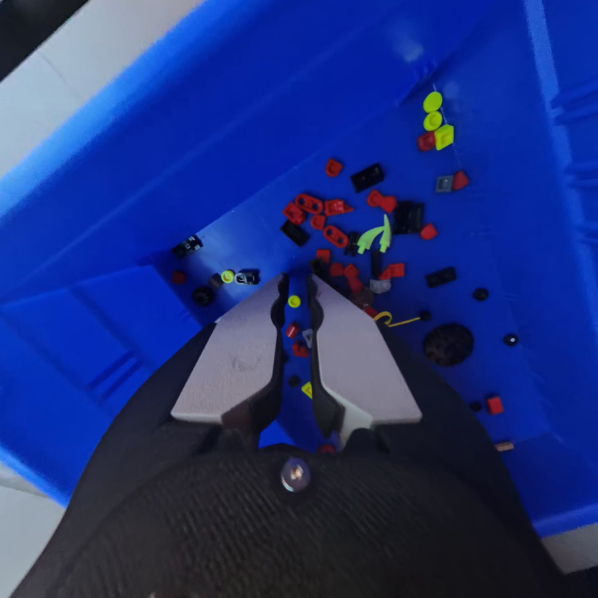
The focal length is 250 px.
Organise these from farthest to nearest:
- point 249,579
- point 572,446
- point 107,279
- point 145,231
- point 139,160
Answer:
point 572,446
point 107,279
point 145,231
point 139,160
point 249,579

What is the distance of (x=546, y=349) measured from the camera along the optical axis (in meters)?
0.154

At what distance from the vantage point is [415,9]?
0.218 ft

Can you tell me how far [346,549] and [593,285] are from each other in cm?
14.3

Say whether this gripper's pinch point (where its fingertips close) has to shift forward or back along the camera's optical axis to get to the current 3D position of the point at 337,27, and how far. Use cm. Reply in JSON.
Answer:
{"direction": "back", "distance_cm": 9.5}

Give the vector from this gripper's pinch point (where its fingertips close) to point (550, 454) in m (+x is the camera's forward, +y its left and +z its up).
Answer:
(0.036, -0.189, -0.132)

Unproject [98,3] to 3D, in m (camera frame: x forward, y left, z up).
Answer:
(0.116, 0.093, 0.137)

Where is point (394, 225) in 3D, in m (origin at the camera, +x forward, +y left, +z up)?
(0.148, -0.056, 0.043)

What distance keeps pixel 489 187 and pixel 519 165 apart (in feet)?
0.067

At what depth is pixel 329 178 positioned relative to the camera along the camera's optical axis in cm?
14.1

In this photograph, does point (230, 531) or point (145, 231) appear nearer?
point (230, 531)

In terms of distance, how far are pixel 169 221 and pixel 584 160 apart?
0.158 m

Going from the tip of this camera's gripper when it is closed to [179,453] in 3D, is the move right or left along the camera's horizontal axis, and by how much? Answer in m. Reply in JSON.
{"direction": "left", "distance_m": 0.027}

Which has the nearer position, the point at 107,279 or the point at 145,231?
the point at 145,231

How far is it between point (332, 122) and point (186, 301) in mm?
132

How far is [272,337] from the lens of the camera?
0.088 meters

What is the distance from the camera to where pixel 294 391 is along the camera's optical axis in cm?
19.1

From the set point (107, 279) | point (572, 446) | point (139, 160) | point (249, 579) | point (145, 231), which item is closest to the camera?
point (249, 579)

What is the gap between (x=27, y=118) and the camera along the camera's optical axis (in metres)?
0.132

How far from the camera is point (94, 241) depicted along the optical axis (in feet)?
0.282

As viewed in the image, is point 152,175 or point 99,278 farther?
point 99,278

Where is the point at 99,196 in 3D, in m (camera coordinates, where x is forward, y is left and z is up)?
(0.065, 0.052, 0.026)

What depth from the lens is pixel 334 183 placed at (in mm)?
142

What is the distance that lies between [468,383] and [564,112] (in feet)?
0.537

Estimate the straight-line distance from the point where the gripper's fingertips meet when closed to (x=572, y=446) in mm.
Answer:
236

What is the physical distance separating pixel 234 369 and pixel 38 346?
77 millimetres

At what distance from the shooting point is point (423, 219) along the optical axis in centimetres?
14.7
